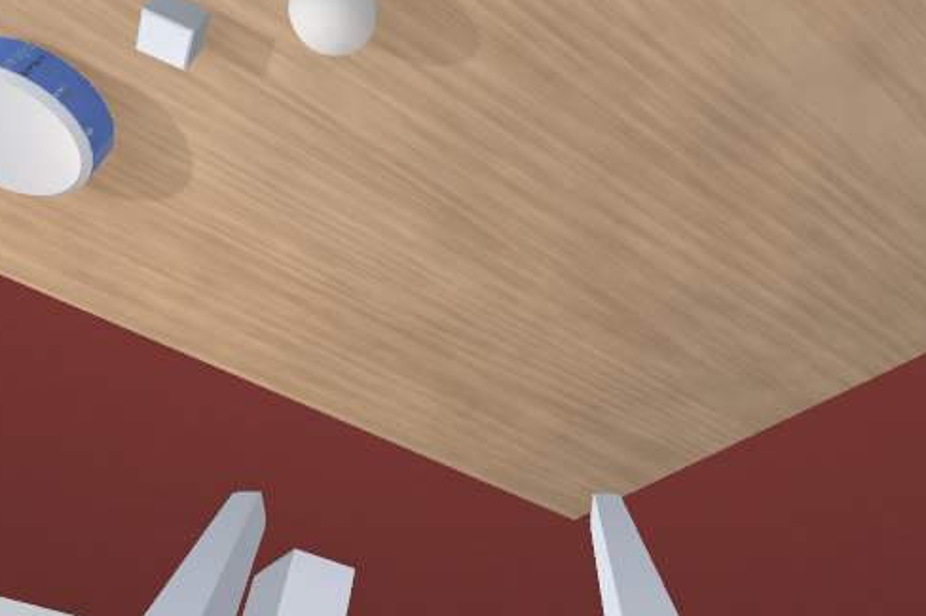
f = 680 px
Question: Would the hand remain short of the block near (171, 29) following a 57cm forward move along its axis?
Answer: No.

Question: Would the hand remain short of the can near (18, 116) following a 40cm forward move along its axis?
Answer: No.

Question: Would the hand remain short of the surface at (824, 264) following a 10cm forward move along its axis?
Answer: Yes.

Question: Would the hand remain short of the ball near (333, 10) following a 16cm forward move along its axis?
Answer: Yes.

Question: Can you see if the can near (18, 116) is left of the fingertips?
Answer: Yes.

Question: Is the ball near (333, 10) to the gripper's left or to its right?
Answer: left

